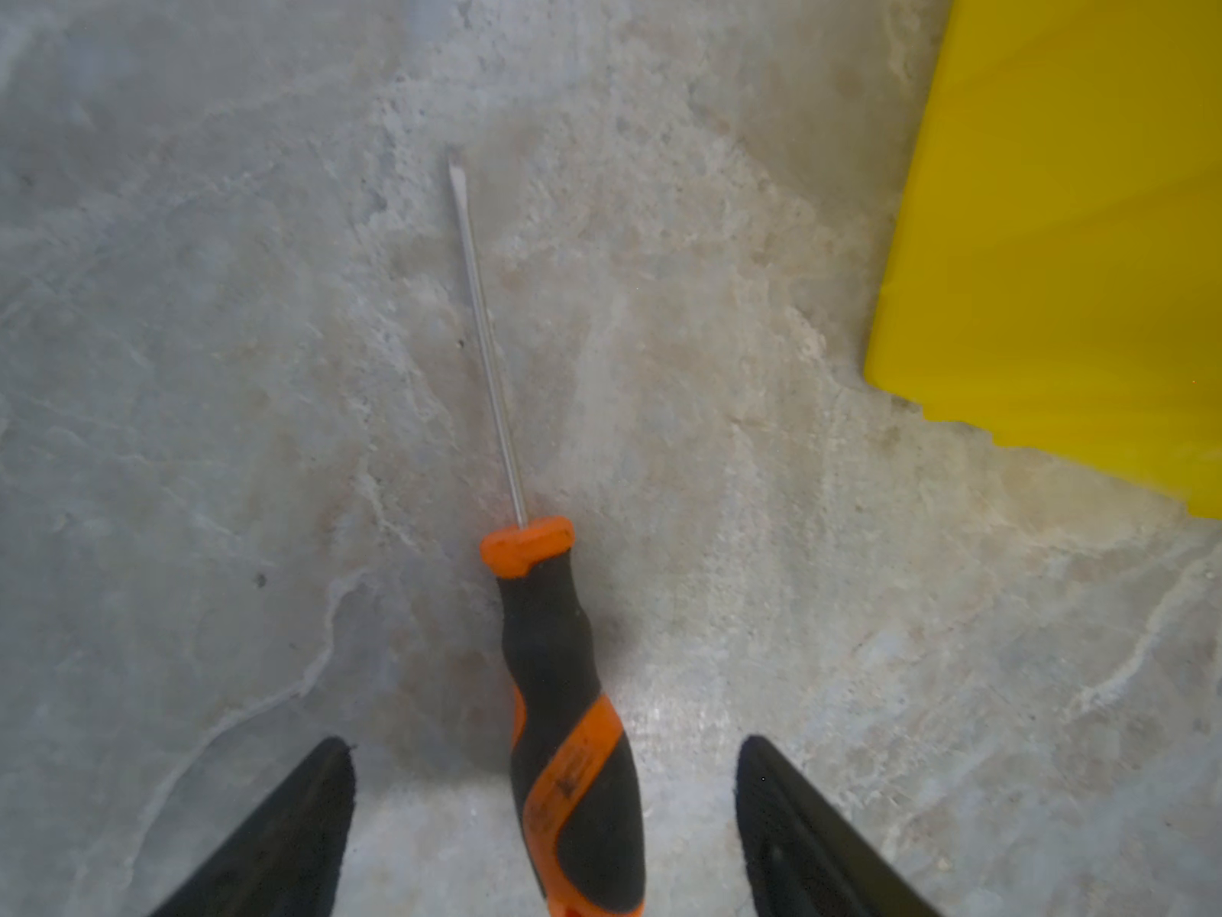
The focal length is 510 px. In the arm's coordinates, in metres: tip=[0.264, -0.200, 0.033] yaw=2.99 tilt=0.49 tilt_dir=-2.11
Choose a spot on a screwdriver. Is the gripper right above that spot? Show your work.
Screwdriver: at (574, 775)
Spot straight below the gripper: (539, 752)
Error right in the image ≈ 0.006 m
Error up in the image ≈ -0.003 m
Image right, in the arm's axes = (cos(yaw), sin(yaw)) = (cos(2.99), sin(2.99)) = (-0.989, 0.151)
Image up, in the arm's axes = (-sin(yaw), cos(yaw)) = (-0.151, -0.989)
Move = error right · image right + error up · image up = 0.006 · (-0.989, 0.151) + (-0.003) · (-0.151, -0.989) = (-0.005, 0.004) m
Goal = tip + move = (0.264, -0.200) + (-0.005, 0.004) = (0.259, -0.196) m
Distance to move = √((-0.005)² + 0.004²) = 0.006 m
Lined up (within 0.02 m)? 0.006 < 0.02, so yes
